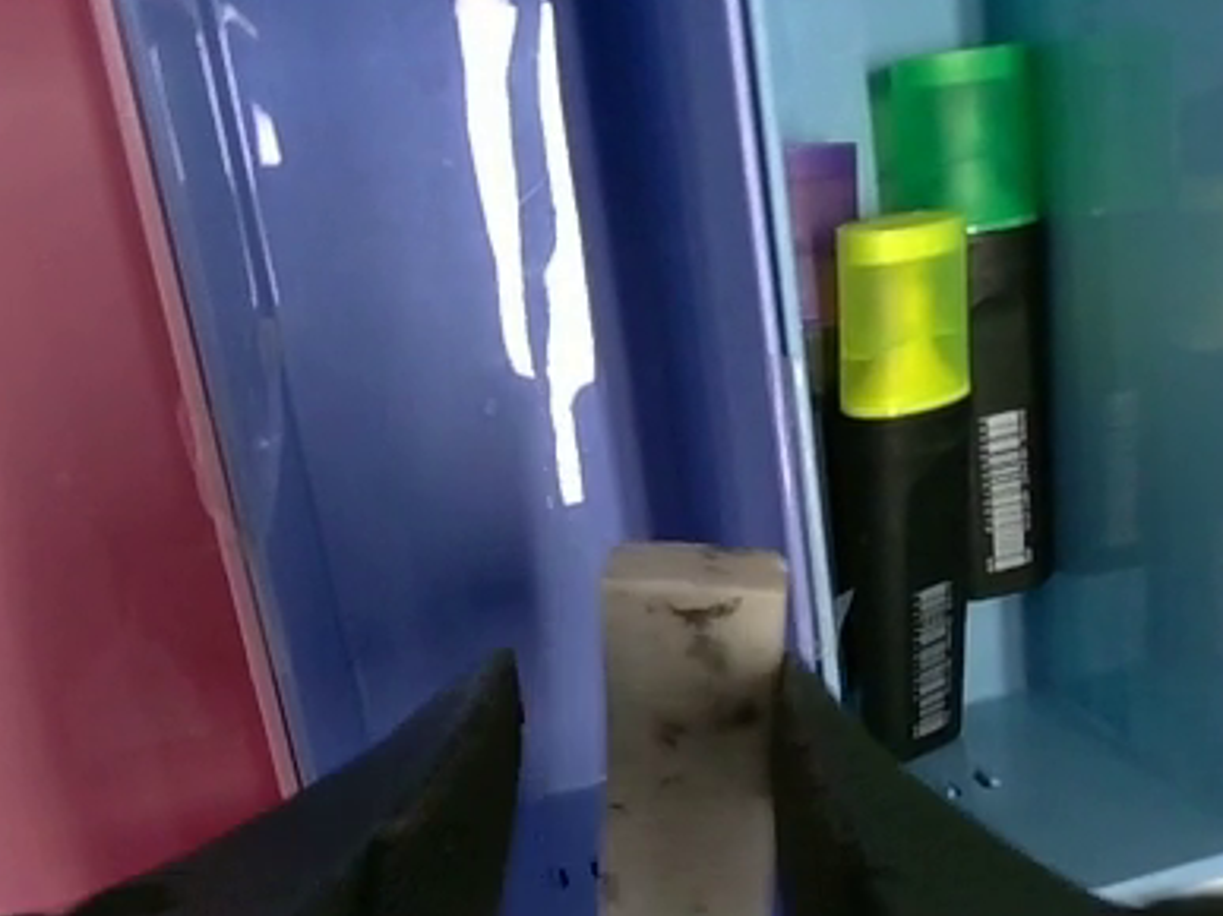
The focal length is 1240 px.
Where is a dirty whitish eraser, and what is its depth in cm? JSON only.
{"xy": [690, 614], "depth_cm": 13.8}
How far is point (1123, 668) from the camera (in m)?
0.235
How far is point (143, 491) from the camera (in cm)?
21.7
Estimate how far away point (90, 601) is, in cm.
22.0
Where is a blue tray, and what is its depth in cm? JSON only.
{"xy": [431, 30], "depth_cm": 21.1}
